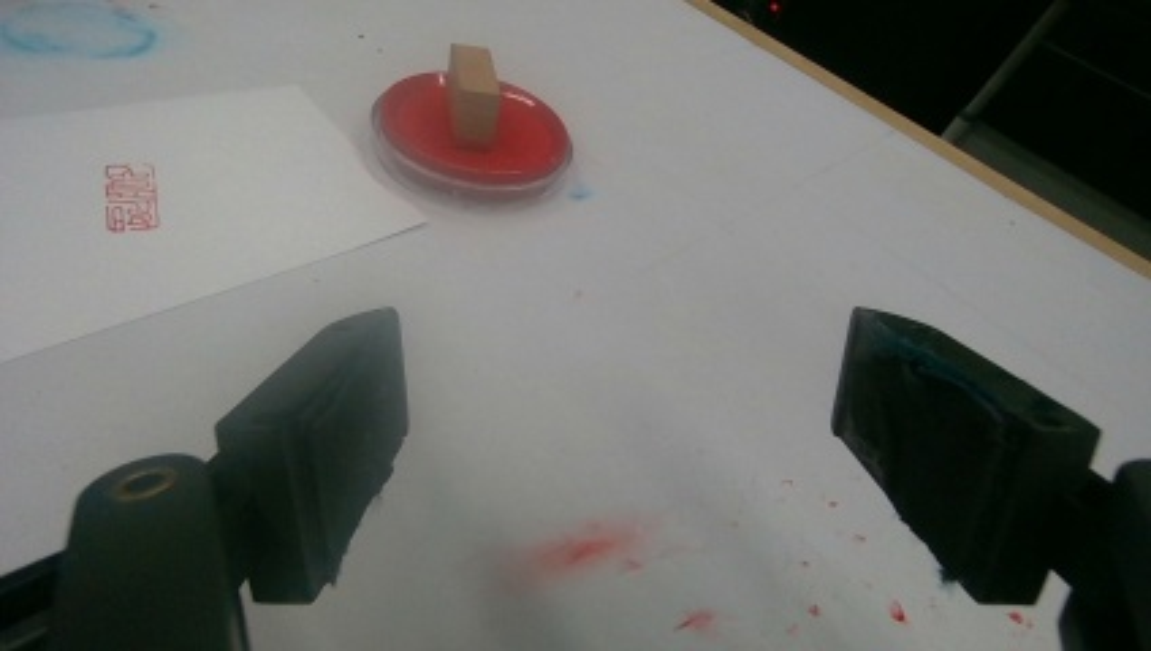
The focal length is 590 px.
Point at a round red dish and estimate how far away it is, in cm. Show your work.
Location: (514, 169)
Endpoints: (374, 121), (572, 153)
Apparent size = sqrt((572 - 374)^2 + (153 - 121)^2) = 201 px
True size: about 7.7 cm
Depth = focal length * true size / apparent size = 590 * 7.7 / 201 = 22.6 cm
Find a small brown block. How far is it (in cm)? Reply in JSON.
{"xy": [473, 85], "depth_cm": 20.9}
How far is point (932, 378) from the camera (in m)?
0.076
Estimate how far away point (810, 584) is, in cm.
15.6
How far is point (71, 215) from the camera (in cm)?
17.4
